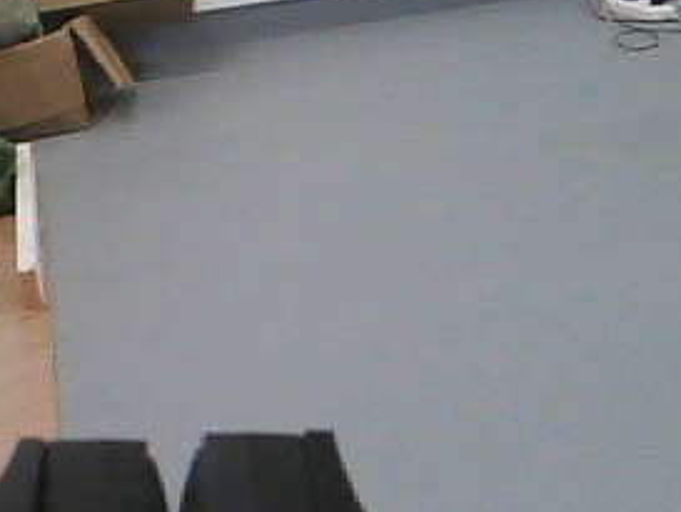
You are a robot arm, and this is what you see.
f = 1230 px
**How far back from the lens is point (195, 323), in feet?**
6.7 ft

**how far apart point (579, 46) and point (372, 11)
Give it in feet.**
2.1 ft

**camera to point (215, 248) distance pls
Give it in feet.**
7.6 ft

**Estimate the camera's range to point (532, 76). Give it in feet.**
10.0 ft

